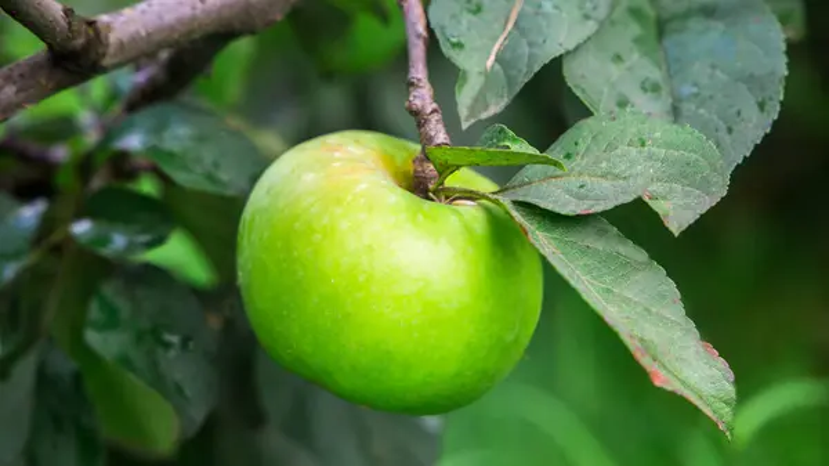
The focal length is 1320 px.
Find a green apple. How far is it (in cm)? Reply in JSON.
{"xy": [384, 278], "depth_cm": 30.8}
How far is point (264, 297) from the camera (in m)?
0.332
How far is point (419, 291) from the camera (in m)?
0.309
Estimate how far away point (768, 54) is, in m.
0.361
